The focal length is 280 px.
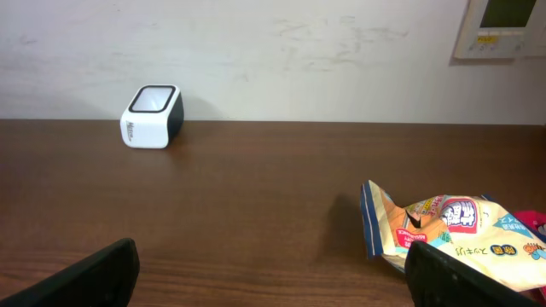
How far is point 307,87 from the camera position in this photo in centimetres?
60.3

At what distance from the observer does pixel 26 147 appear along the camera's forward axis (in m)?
0.538

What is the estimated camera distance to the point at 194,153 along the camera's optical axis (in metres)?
0.507

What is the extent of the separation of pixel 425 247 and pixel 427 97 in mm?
615

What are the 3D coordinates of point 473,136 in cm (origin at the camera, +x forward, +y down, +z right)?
(56.1, -3.4, 41.4)

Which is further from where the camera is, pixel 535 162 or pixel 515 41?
pixel 515 41

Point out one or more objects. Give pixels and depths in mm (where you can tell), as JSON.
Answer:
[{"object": "scuffed white wall", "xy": [298, 51], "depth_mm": 568}, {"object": "pale wall panel", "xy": [507, 25], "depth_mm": 520}, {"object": "small white scanner", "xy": [153, 115], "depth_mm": 503}, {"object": "crinkled snack packet", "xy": [451, 230]}, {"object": "dark brown wooden table", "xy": [255, 196], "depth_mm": 397}]

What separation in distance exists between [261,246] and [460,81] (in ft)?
1.821

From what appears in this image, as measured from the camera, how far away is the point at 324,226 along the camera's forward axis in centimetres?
34.4

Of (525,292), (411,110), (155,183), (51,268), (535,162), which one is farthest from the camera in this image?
(411,110)

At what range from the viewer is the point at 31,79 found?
24.36 inches

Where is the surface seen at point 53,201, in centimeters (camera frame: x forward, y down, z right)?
(39.0, 7.0, -30.9)

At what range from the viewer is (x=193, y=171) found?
0.455 meters

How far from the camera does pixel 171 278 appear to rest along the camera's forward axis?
281 millimetres

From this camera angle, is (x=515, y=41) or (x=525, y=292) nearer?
(x=525, y=292)

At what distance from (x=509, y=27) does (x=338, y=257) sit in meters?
0.562

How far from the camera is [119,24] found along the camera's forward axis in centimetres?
55.7

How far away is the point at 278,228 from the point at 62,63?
0.605 meters
